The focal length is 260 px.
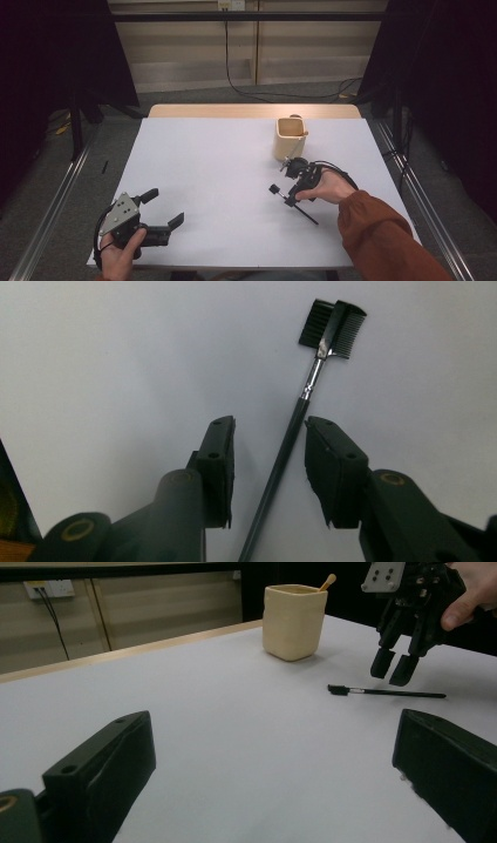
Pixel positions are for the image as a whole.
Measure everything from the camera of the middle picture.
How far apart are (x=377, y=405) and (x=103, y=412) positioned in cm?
15.0

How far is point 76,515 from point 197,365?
0.094m

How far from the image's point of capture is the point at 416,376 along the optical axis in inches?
4.65

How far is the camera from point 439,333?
116 mm

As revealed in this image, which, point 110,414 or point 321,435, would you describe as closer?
point 321,435

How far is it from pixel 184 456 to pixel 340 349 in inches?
3.87

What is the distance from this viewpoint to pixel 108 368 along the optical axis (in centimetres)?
14.7

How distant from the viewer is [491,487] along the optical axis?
115mm

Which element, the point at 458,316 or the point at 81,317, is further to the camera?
the point at 81,317

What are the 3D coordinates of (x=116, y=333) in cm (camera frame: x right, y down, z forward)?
(-7.5, -5.0, 14.5)

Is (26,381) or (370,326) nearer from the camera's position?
(370,326)

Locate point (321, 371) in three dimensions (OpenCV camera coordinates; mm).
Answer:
(37, -24, 126)

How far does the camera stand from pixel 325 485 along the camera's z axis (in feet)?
0.263

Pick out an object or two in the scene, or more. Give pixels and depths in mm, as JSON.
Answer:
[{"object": "black thin-handled comb brush", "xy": [305, 398], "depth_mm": 126}]

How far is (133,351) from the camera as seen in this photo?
0.144 m

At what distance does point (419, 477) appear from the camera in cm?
12.0

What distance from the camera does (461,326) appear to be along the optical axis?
0.374 feet

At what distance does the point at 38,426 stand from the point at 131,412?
66 mm
